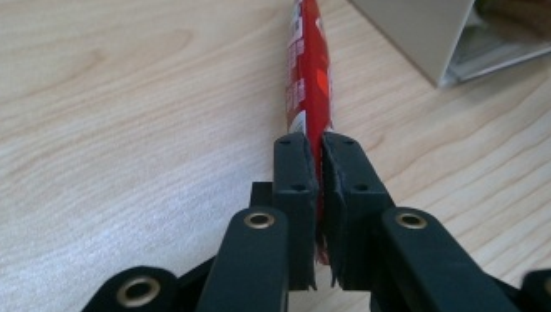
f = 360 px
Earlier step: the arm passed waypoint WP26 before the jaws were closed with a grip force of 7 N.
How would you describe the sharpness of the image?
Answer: Slightly soft and grainy
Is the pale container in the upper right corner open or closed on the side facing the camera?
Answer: The pale container is open on the side facing the camera.
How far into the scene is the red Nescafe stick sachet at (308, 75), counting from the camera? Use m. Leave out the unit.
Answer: 0.124
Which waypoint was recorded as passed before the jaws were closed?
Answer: The arm passed waypoint WP26 before the jaws were closed.
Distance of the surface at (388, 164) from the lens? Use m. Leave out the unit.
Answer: 0.155
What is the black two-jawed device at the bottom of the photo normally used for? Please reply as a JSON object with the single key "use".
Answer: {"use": "gripping and holding objects"}
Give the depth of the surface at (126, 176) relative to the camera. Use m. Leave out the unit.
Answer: 0.132
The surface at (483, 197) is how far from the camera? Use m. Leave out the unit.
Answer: 0.154
